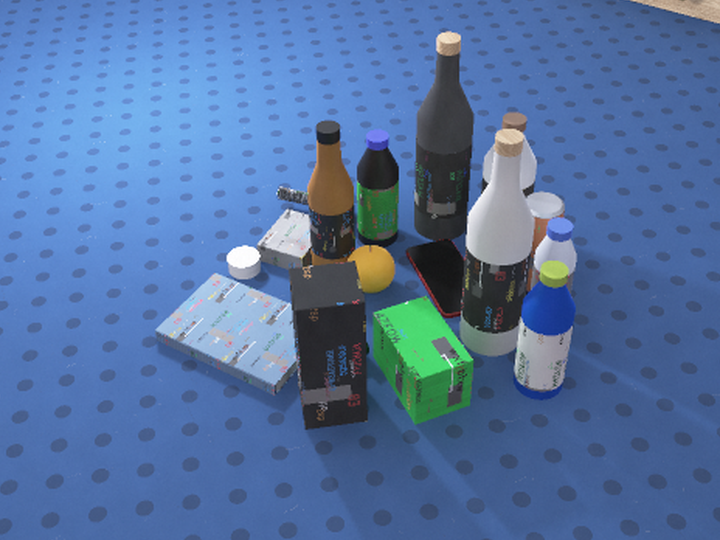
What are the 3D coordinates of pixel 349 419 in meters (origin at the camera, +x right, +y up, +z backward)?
(-0.012, -0.173, -1.110)

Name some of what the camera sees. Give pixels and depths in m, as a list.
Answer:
- phone (439,273): 1.295 m
- bottle (545,334): 1.067 m
- box (422,359): 1.084 m
- cylinder (244,263): 1.297 m

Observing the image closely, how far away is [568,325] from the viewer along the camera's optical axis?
1.066 m

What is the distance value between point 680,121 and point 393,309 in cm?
71.5

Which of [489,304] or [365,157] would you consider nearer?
[489,304]

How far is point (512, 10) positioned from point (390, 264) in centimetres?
86.0

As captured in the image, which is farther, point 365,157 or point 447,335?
point 365,157

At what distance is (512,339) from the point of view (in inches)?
46.62

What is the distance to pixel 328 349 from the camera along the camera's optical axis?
102.8cm

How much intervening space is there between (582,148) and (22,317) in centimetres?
88.6

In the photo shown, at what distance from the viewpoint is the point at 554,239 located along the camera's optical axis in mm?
1140

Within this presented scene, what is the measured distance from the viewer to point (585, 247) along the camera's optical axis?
1344 mm

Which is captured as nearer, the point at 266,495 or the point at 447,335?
the point at 266,495

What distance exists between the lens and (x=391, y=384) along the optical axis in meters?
1.153

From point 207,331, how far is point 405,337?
0.868 ft

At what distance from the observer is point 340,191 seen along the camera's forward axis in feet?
3.956

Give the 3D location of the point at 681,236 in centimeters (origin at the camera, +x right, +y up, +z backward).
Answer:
(45.5, 4.7, -135.9)

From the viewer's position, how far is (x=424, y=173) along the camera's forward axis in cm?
129.4
